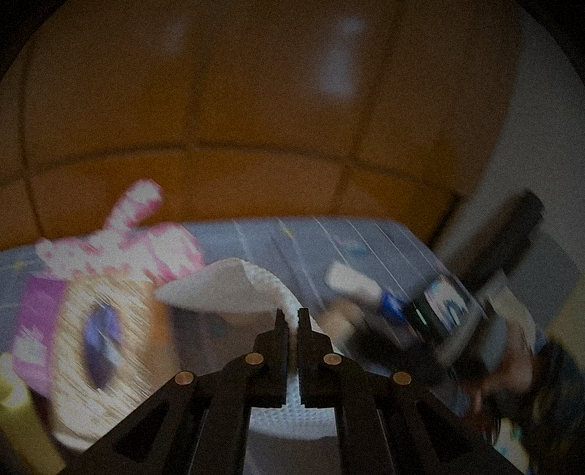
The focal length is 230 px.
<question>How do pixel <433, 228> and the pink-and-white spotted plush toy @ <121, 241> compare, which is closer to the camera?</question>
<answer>pink-and-white spotted plush toy @ <121, 241></answer>
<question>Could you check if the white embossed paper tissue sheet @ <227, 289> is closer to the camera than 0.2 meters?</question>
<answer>yes</answer>
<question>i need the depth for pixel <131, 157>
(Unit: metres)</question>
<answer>0.301</answer>
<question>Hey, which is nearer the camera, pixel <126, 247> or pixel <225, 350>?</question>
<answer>pixel <126, 247></answer>
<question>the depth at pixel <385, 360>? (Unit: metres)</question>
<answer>0.278</answer>
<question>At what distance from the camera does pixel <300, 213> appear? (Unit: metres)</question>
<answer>0.580</answer>
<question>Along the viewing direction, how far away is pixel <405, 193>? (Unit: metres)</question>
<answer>0.716</answer>
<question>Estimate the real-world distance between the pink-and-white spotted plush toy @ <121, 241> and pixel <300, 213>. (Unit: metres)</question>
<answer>0.445</answer>
